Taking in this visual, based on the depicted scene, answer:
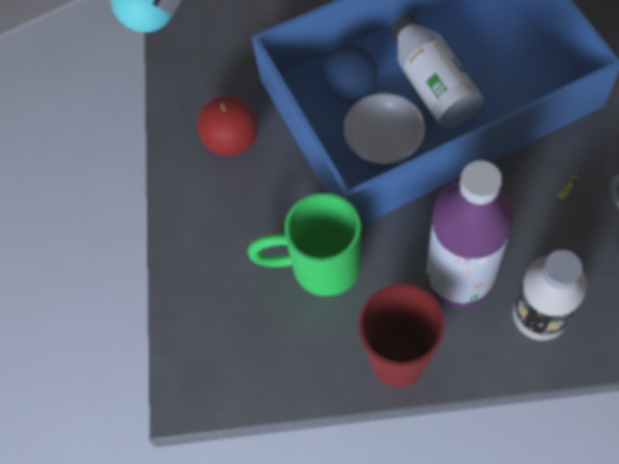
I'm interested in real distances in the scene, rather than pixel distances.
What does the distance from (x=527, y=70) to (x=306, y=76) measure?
23.4 centimetres

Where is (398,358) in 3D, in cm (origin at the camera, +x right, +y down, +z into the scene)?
(8.1, 11.5, 80.4)

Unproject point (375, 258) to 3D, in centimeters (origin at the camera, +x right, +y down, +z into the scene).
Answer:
(6.3, 2.6, 85.1)

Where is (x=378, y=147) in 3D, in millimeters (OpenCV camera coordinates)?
(70, -85, 894)

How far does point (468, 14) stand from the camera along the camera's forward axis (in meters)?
0.960

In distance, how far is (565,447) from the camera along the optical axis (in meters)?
1.431

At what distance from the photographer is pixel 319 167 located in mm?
858

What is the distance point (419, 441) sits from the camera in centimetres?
145.5

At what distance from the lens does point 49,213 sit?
1683mm

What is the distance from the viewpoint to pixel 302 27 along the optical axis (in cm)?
89.5

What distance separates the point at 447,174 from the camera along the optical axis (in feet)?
2.827

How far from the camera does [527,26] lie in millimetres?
948

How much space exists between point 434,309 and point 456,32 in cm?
36.4

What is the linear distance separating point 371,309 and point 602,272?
0.246 metres

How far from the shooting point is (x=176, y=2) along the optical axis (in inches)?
31.43
